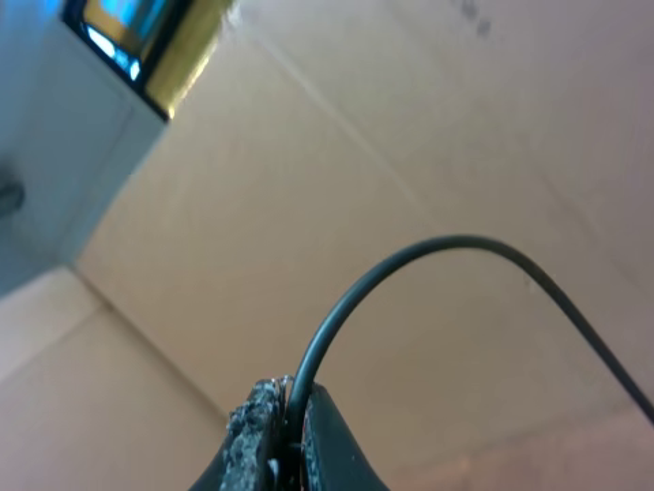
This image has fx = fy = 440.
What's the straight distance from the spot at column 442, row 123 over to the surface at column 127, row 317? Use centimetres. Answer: 76.0
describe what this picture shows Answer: A gripper at the bottom edge holds a bent black cable in front of a blurry, tilted background of tan surfaces, with a bluish-grey area and a dark-framed bright patch at the upper left.
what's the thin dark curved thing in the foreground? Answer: a black cable or cord
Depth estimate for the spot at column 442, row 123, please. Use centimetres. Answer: 53.7
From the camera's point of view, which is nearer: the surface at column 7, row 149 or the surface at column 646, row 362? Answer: surface at column 646, row 362
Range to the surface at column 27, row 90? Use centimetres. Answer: 307.9
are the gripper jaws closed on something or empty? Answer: closed on something
